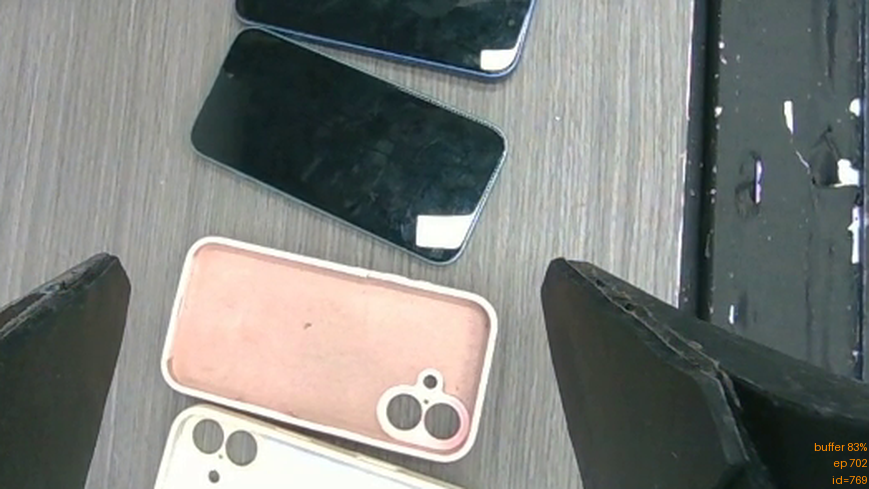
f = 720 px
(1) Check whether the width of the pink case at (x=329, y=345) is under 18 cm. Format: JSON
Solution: {"result": true}
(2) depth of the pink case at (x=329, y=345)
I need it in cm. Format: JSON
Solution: {"result_cm": 33.8}
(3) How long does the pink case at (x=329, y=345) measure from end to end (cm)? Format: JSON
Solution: {"result_cm": 15.5}
